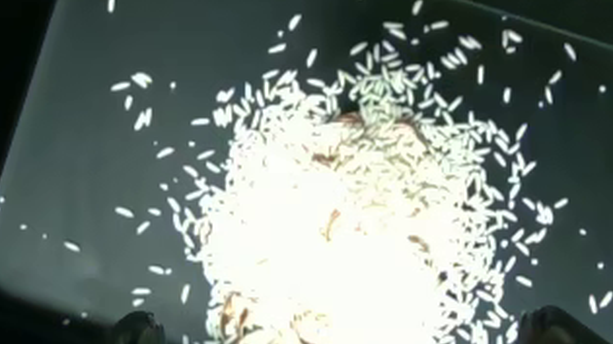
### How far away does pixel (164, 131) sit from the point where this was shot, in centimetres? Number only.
23.9

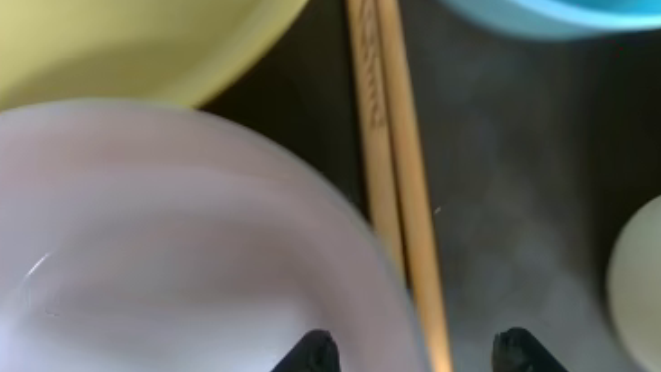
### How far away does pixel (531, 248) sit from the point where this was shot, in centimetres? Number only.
16.0

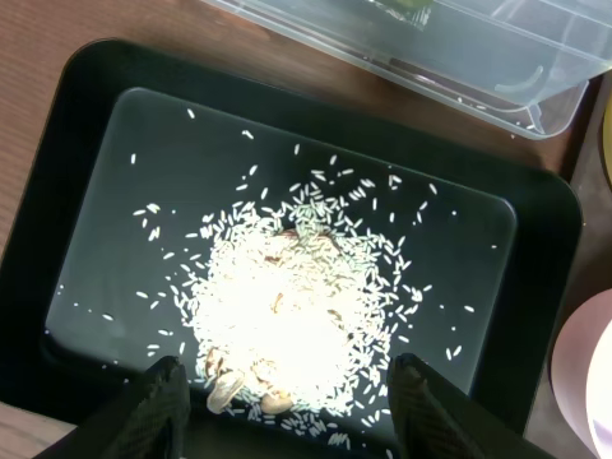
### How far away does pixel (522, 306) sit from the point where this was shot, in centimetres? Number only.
23.2

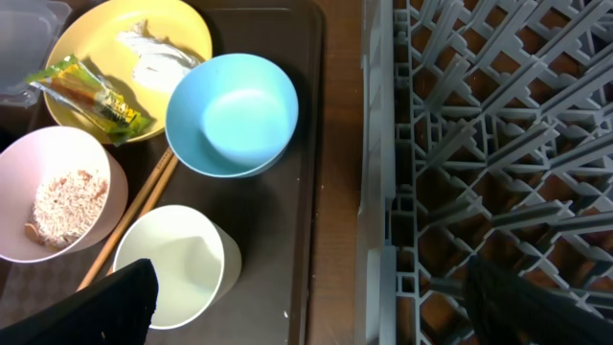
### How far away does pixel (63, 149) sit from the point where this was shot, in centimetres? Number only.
28.9

